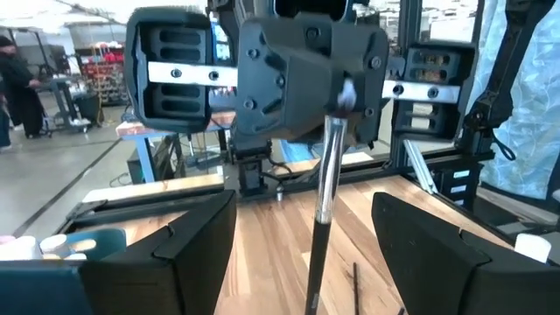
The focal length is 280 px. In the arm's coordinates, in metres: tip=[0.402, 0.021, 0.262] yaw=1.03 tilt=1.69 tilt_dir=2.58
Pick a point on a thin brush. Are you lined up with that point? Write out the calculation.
Thin brush: at (325, 189)
Spot straight below the gripper: (307, 209)
Offset right in the image ≈ 0.005 m
Offset up in the image ≈ -0.013 m, ignoring height (the point only appears above the landing spot because of the viewpoint)
Image right, in the arm's axes = (cos(yaw), sin(yaw)) = (cos(1.03), sin(1.03)) = (0.515, 0.857)
Image up, in the arm's axes = (-sin(yaw), cos(yaw)) = (-0.857, 0.515)
Move = offset right × image right + offset up × image up = 0.005 × (0.515, 0.857) + (-0.013) × (-0.857, 0.515) = (0.014, -0.002) m
Target = tip + move = (0.402, 0.021) + (0.014, -0.002) = (0.416, 0.019) m
Distance to move = √(0.014² + (-0.002)²) = 0.014 m
Lined up (within 0.02 m)? 0.014 < 0.02, so yes
